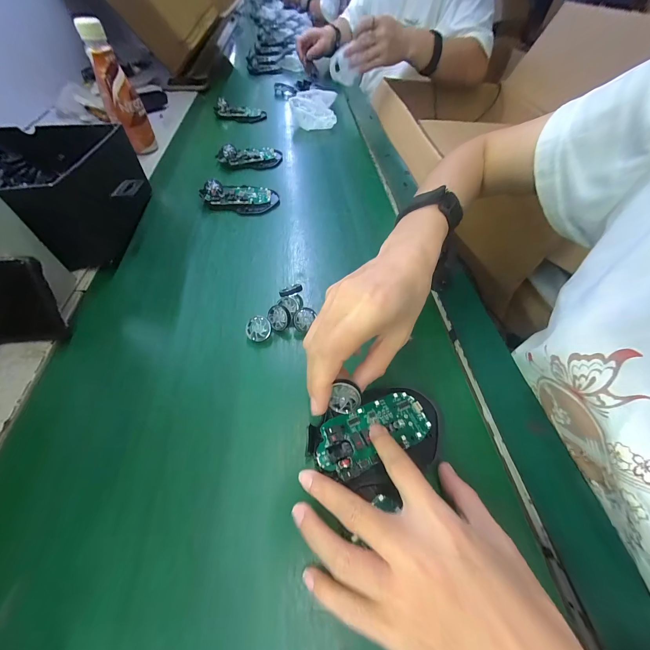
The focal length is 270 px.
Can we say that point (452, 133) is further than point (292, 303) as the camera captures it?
Yes

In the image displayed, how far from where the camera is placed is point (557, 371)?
8.19 inches

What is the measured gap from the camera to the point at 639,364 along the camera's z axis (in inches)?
6.46

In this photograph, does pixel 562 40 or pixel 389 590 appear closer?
pixel 389 590

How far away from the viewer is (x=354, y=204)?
1.464 ft

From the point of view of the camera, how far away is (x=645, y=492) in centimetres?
15.7

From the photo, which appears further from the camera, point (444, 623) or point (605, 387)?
point (605, 387)

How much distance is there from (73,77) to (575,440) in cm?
127.9

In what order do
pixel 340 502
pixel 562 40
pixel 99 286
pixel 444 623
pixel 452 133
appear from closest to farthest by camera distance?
1. pixel 444 623
2. pixel 340 502
3. pixel 99 286
4. pixel 452 133
5. pixel 562 40

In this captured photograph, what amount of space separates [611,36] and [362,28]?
69.7 cm

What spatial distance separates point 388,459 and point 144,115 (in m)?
0.678

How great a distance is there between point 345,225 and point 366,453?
31.6 cm

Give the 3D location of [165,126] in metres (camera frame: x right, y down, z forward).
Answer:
(-0.390, -0.486, 0.672)

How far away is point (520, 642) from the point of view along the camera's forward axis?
0.395ft

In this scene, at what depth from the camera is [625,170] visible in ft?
0.653

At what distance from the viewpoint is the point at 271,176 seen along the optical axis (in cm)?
48.9

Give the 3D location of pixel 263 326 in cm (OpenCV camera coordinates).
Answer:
(-6.3, 0.1, 28.1)

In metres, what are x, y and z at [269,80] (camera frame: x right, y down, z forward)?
(-0.193, -0.859, 0.964)

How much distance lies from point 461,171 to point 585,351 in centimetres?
22.5

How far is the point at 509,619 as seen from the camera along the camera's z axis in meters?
0.125

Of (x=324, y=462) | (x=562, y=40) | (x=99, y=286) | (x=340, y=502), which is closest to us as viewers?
(x=340, y=502)

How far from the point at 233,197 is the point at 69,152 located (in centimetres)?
23.7

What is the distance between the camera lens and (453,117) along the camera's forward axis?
0.864 meters
